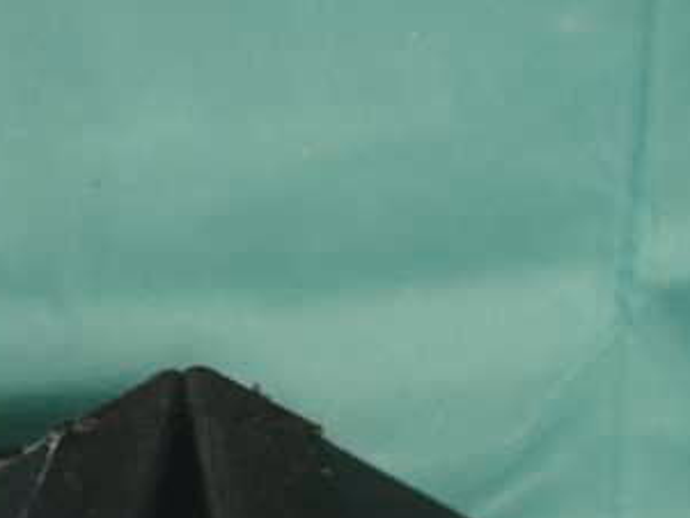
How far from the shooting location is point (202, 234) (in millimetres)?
379

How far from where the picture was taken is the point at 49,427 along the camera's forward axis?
390mm

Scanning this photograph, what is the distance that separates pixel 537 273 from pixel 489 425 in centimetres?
4.4

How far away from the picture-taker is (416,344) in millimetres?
398

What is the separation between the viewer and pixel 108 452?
0.128 meters

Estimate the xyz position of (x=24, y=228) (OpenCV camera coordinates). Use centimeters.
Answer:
(-8.1, -0.8, 37.2)

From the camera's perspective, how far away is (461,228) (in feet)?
1.279

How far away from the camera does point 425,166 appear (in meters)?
0.383

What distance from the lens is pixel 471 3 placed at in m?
0.371

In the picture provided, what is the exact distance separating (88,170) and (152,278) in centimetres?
3.3

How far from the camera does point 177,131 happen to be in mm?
370

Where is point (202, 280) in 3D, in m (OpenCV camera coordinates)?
(-0.036, 0.006, 0.383)

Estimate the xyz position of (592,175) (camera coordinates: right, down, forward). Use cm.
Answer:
(6.3, -2.1, 39.1)

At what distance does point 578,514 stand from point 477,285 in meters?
0.077

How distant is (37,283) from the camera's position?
377 mm

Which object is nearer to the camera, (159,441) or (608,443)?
(159,441)

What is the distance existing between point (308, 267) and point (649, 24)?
0.103 m

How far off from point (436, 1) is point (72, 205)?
0.336 feet

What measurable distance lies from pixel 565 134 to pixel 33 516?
291mm

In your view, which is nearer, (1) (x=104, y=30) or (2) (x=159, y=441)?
(2) (x=159, y=441)
